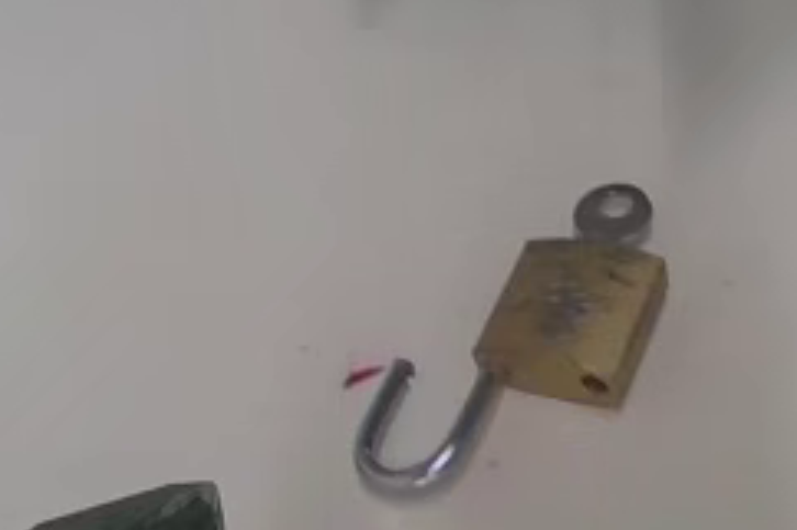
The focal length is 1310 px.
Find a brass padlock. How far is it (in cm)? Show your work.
Pixel: (574, 314)
Edge pixels: (383, 491), (653, 255)
Size in the image = √((653 - 383)² + (491 - 255)²) = 359 px
Actual size ≈ 5.3 cm
Depth = focal length · actual size / size in the image = 1310 · 5.3 / 359 = 19.3 cm
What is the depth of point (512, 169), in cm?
21.9
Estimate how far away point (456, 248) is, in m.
0.212
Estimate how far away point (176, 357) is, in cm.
21.2
